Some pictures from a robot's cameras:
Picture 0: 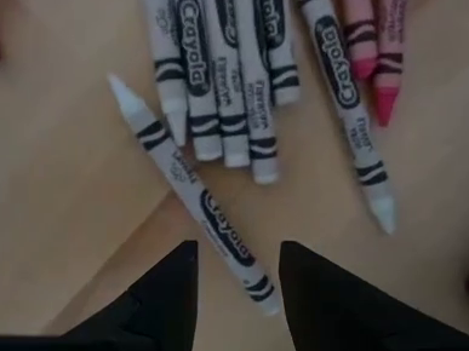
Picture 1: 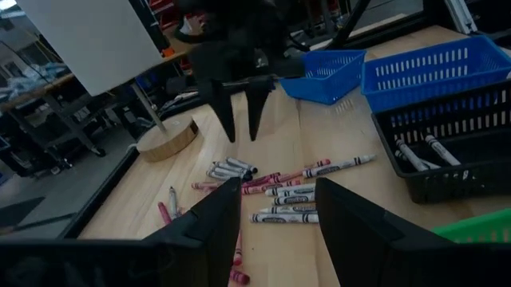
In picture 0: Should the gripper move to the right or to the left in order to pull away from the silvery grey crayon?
Right

